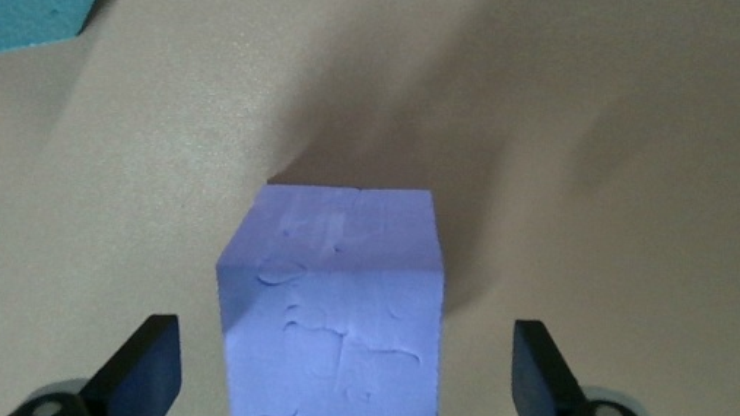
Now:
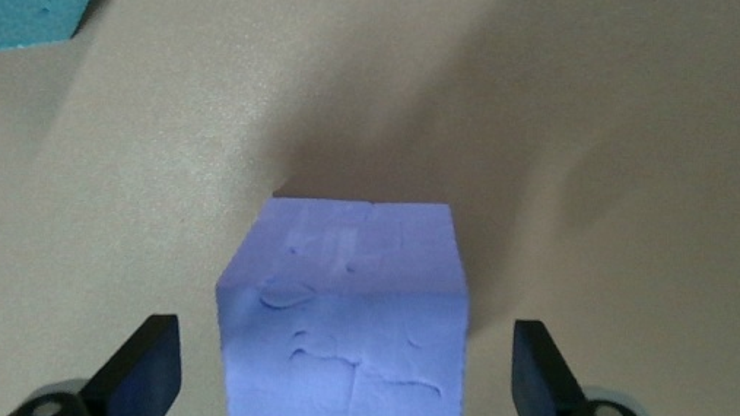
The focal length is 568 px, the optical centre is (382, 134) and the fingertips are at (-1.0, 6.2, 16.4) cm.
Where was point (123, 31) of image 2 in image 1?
[126, 29]
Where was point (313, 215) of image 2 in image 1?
[304, 200]
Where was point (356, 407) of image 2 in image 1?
[344, 374]
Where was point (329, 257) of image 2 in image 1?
[318, 239]
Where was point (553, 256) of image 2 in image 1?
[533, 236]
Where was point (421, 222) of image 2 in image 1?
[404, 206]
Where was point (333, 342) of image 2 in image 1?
[322, 315]
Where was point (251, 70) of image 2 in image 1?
[247, 66]
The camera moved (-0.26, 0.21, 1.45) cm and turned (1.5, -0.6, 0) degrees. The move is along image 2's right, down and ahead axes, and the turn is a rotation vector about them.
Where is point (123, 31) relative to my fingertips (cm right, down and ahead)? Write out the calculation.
Same point in image 1: (126, 29)
Lens distortion: small
Corrected for the turn = (126, 29) rotated by (-1.5, 0.6, 0) degrees = (134, 45)
Disparity in y = 45 − 31 = 14 px
Pixels from centre = 45 − 134 = -89 px
Depth = (focal length × move down − pixels from centre × move ahead) / disparity = (568 × 0.21 − (-89) × 1.45) / 14 = (119.28 − (-129.05)) / 14 = 248.33 / 14 = 17.7 cm
Right of the camera = (x − centre x) × depth / focal length = (123 − 382) × 17.7 / 568 = -8.1 cm
Down from the camera = (y − centre y) × depth / focal length = (31 − 134) × 17.7 / 568 = -3.2 cm
From the fingertips = (right, down, depth) − fingertips = (-8.1, -3.2, 17.7) − (-1.0, 6.2, 16.4) = (-7.1, -9.4, 1.3) cm
Is that point where the fingertips would close? no
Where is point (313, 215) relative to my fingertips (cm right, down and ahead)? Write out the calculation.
Same point in image 1: (304, 200)
Lens distortion: small
Corrected for the turn = (304, 200) rotated by (-1.5, 0.6, 0) degrees = (310, 215)
Disparity in x = 310 − 313 = -3 px, too small to triangulate
Depth by eye ≈ 18.2 cm
Right of the camera = (x − centre x) × depth / focal length = (313 − 382) × 18.2 / 568 = -2.2 cm
Down from the camera = (y − centre y) × depth / focal length = (215 − 134) × 18.2 / 568 = 2.6 cm
From the fingertips = (right, down, depth) − fingertips = (-2.2, 2.6, 18.2) − (-1.0, 6.2, 16.4) = (-1.2, -3.6, 1.8) cm
Is that point where the fingertips would close? no
